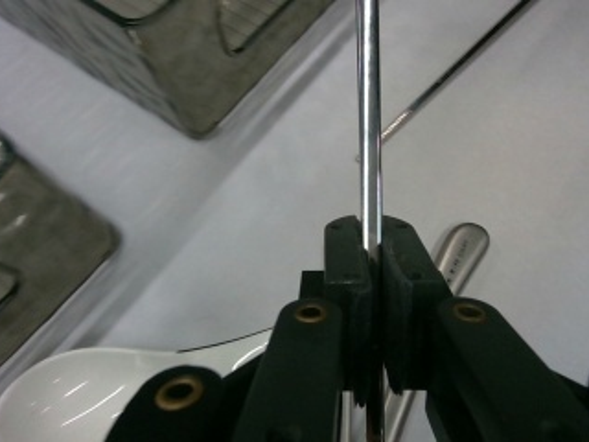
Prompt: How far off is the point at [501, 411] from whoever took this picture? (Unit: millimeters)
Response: 47 mm.

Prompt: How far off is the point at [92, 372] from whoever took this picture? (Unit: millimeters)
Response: 176 mm.

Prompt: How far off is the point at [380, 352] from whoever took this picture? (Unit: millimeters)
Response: 86 mm.

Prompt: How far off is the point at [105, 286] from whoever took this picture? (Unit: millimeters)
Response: 192 mm.

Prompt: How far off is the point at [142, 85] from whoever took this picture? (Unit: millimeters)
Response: 195 mm.

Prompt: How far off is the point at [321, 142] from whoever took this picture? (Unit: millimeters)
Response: 210 mm.

